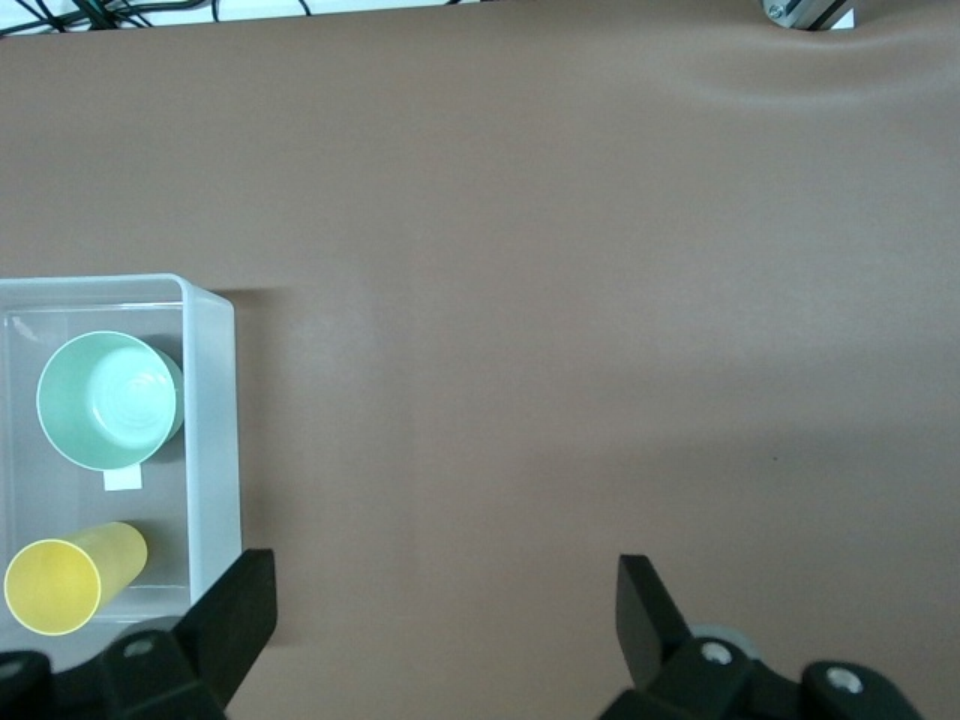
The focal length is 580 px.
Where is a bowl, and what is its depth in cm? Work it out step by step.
Pixel: (105, 395)
Edge pixels: (58, 349), (158, 449)
Span in pixels = √((158 − 58)² + (449 − 349)²) = 141 px
True span ≈ 11.9 cm
Depth = focal length × true span / span in pixels = 580 × 11.9 / 141 = 49.0 cm
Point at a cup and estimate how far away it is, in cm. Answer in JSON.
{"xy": [68, 576], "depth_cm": 48.7}
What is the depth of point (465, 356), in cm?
53.4
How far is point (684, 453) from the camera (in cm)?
53.4
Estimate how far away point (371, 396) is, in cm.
53.5
